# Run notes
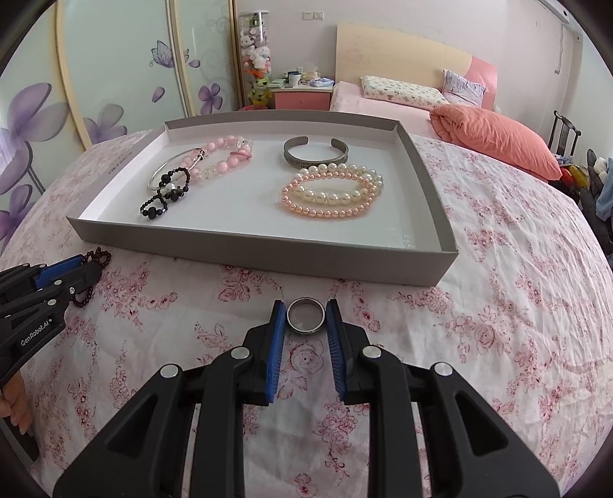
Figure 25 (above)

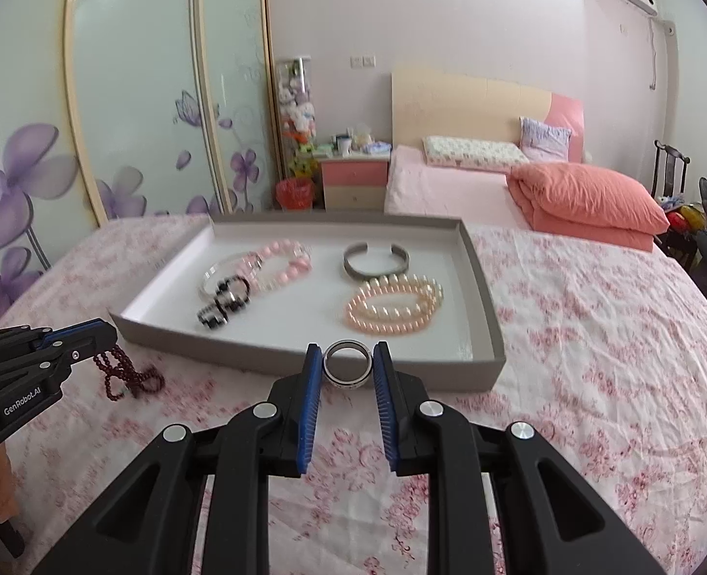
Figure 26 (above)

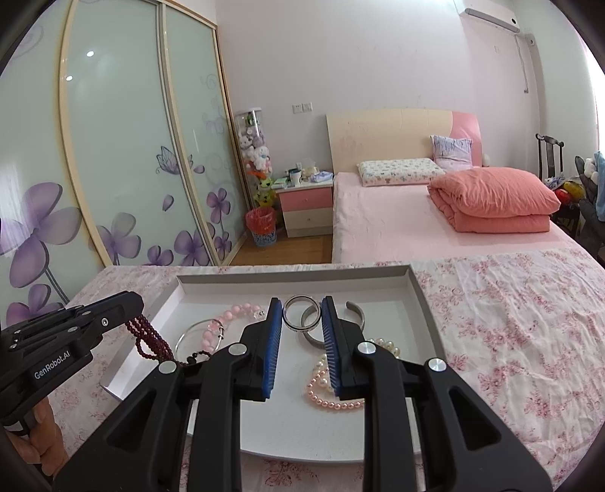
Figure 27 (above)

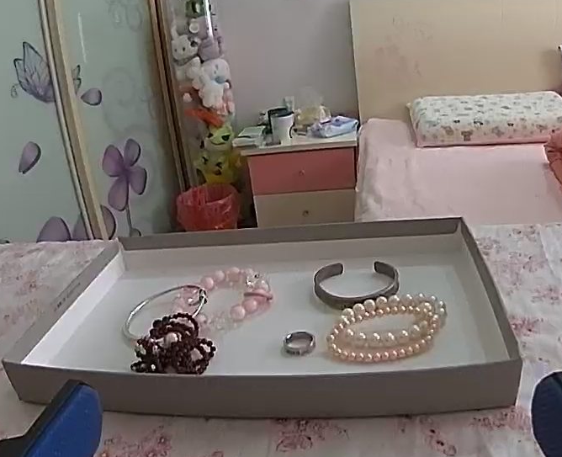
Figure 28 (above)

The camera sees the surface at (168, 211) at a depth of 236.4 cm.
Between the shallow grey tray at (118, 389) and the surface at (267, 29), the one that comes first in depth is the shallow grey tray at (118, 389).
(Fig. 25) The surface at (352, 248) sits 11.3 cm from the camera.
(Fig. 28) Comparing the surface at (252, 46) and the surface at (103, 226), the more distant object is the surface at (252, 46).
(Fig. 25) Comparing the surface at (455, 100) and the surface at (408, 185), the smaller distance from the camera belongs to the surface at (408, 185).
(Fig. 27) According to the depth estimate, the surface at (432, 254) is 81.4 cm from the camera.
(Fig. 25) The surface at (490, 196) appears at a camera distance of 20.3 cm.
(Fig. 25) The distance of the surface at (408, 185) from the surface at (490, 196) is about 11.7 cm.
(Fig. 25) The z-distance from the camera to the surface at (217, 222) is 17.3 cm.
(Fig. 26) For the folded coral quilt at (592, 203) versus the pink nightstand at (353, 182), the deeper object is the pink nightstand.
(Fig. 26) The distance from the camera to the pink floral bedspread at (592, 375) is 17.8 cm.
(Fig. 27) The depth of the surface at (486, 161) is 160.1 cm.
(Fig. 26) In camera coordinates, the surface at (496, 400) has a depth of 17.8 cm.
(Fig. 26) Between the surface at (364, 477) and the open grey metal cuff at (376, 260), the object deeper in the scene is the open grey metal cuff at (376, 260).
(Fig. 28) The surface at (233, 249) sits 47.3 cm from the camera.
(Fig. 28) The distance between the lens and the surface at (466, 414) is 26.3 cm.
